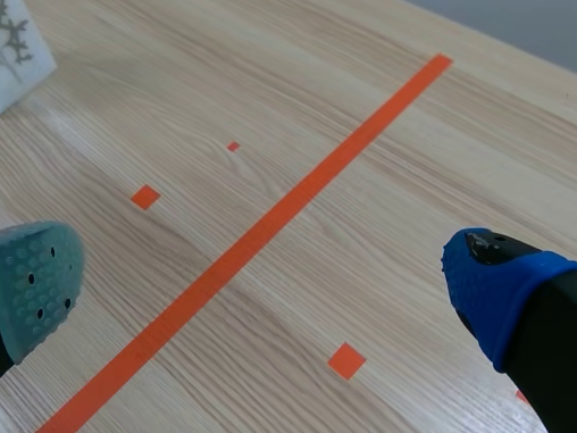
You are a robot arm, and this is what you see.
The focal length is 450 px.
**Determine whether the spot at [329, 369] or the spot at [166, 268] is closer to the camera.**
the spot at [329, 369]

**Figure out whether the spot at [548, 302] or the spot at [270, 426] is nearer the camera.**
the spot at [548, 302]

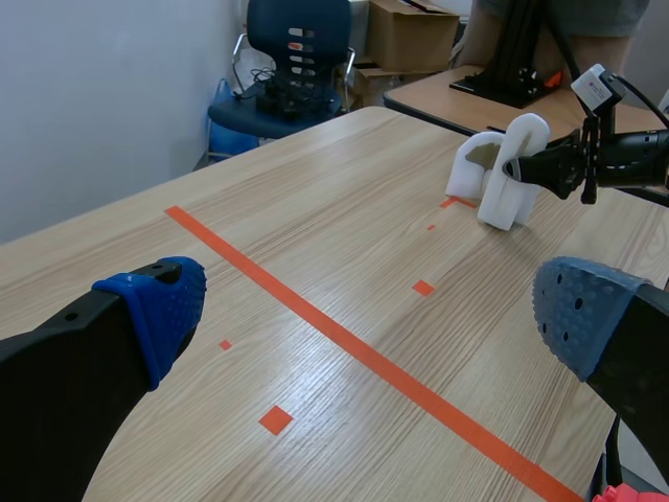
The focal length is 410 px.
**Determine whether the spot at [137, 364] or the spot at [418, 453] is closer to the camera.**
the spot at [137, 364]

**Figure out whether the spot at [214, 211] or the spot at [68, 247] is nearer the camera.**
the spot at [68, 247]

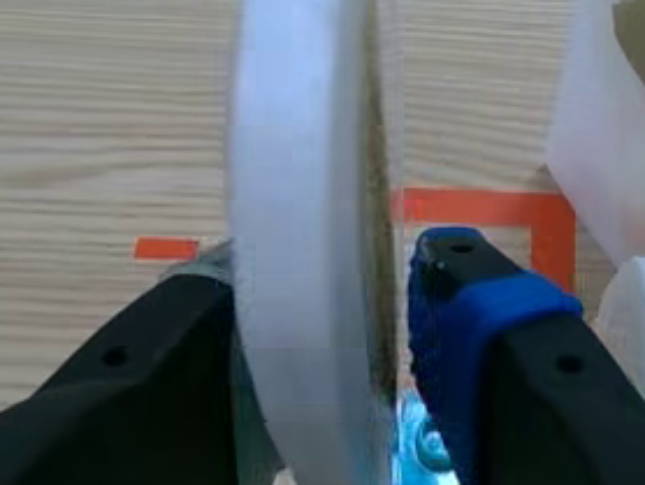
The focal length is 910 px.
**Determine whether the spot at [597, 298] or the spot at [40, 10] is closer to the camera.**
the spot at [597, 298]

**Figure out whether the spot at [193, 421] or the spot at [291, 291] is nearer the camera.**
the spot at [291, 291]

